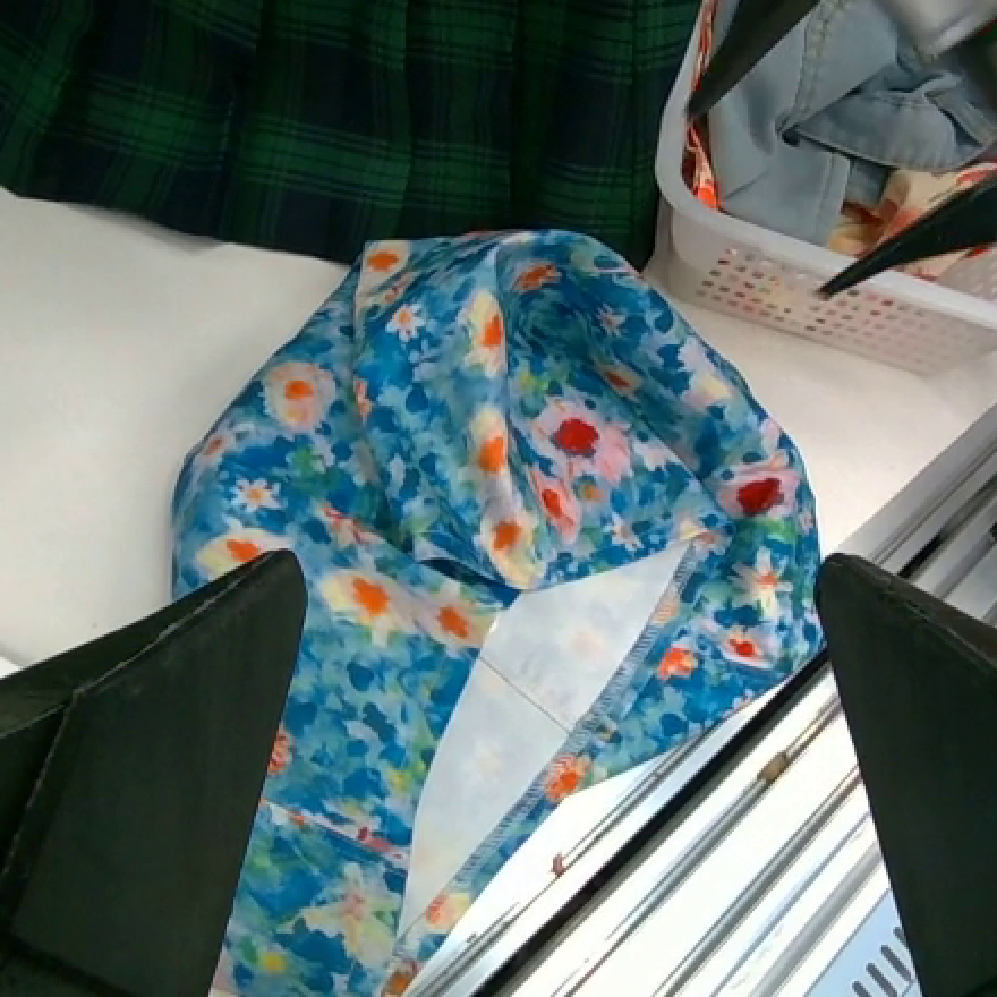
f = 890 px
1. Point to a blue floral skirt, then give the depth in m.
[508, 431], 0.411 m
